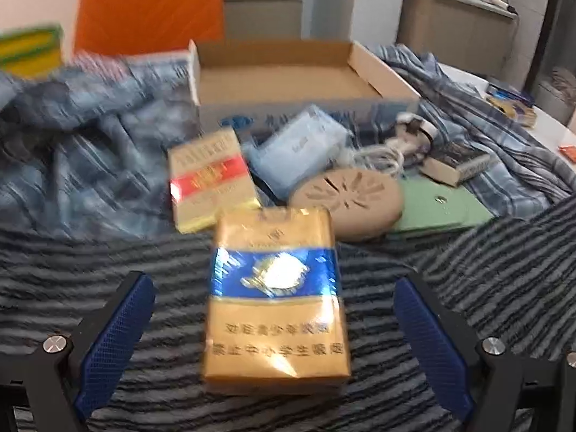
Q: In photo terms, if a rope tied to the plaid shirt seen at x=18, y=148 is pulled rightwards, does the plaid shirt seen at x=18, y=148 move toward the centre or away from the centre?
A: toward the centre
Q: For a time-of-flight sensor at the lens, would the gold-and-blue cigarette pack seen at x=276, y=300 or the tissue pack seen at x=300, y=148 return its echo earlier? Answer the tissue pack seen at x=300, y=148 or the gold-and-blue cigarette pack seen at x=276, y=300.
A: the gold-and-blue cigarette pack
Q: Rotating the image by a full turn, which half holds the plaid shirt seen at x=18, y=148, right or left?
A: left
